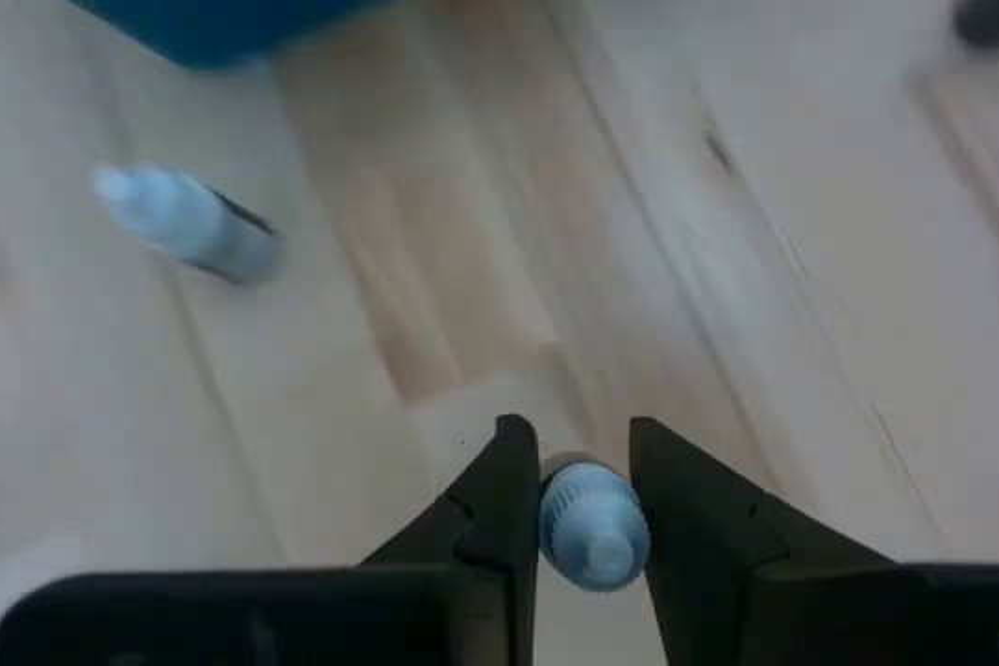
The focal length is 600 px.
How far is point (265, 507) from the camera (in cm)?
15.5
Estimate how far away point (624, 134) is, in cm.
15.9
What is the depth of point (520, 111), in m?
0.162
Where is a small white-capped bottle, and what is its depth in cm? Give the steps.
Position in the image: (184, 219)
Edge pixels: (167, 255), (201, 185)
Apparent size = sqrt((201 - 167)^2 + (255 - 185)^2) = 78 px
Physical size: about 1.7 cm
Depth = focal length * physical size / apparent size = 600 * 1.7 / 78 = 13.1 cm
